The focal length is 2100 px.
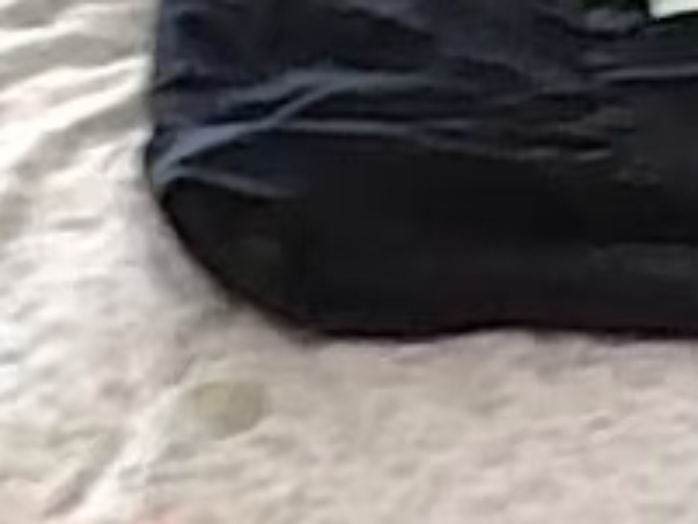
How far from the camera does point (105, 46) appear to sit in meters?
0.898

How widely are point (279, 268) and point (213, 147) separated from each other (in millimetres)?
54

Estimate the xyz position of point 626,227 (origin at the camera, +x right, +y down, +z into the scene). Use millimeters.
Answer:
(104, -13, 785)

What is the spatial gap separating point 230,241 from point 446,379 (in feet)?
0.298

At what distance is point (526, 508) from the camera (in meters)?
0.673

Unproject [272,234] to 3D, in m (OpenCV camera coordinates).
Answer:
(-0.027, -0.010, 0.735)

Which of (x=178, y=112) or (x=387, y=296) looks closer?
(x=387, y=296)

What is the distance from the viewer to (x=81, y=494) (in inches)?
25.94

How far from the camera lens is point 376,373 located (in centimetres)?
72.3

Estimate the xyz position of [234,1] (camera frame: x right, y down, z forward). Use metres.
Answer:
(-0.047, -0.108, 0.874)

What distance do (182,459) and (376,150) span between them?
15.2cm

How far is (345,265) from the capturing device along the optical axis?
0.736m

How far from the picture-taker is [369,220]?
750mm

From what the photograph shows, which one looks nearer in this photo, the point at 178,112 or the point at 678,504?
the point at 678,504

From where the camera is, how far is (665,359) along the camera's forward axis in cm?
74.5

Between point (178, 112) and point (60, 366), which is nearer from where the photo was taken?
point (60, 366)

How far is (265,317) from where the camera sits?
73.5 centimetres

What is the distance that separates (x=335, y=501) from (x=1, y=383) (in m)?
0.122

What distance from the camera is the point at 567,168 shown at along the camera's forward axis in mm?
795

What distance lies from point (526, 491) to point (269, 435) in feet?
0.284

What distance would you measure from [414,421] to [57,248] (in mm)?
151
